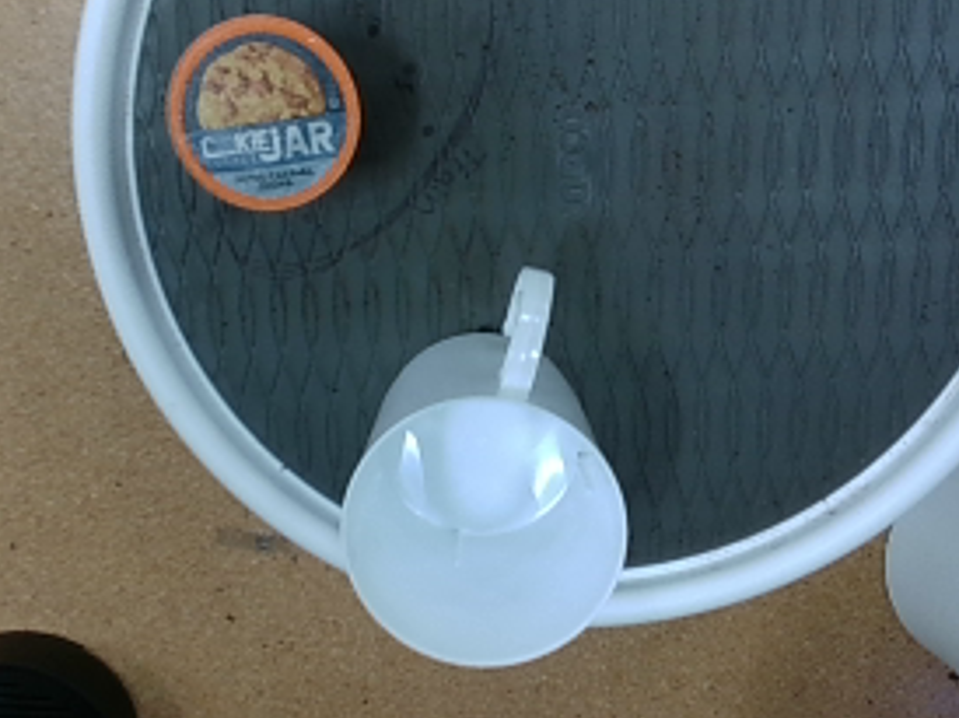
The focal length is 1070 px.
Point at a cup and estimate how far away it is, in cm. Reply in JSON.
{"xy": [484, 520], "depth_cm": 34.1}
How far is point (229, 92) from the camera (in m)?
0.280
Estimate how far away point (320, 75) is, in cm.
27.9
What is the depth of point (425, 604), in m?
0.289
